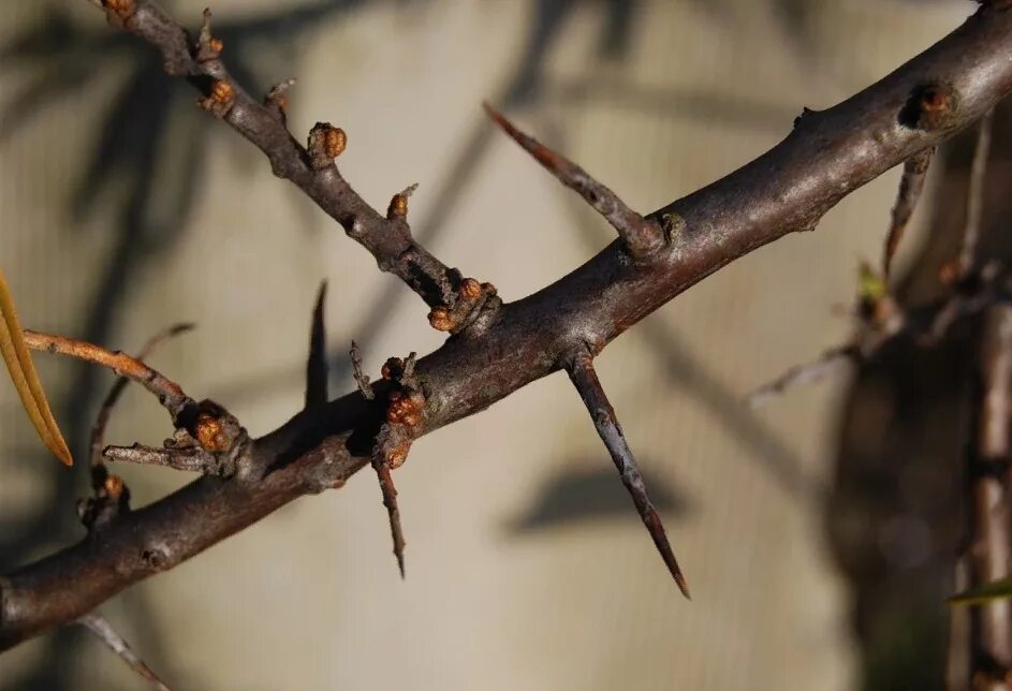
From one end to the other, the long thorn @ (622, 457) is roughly 2.2 cm.
